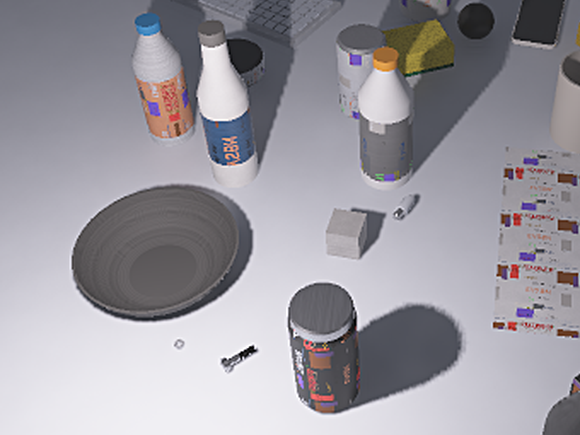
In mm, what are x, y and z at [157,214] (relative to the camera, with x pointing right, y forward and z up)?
(-160, 1108, 5)

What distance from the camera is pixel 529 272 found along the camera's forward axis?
1024mm

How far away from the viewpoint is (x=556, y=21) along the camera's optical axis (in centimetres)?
133.6

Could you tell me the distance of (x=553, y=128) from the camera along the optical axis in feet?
3.803

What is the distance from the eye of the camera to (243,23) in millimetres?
1382

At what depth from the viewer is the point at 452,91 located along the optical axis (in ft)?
4.115

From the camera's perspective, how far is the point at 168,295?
1.044 meters

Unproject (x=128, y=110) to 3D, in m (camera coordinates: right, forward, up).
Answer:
(-0.228, 1.280, 0.153)

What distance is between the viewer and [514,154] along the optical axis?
1.157 metres

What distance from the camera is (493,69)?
1281 mm

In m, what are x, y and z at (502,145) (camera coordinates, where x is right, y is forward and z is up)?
(0.286, 1.170, 0.096)

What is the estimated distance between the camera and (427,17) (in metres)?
1.355
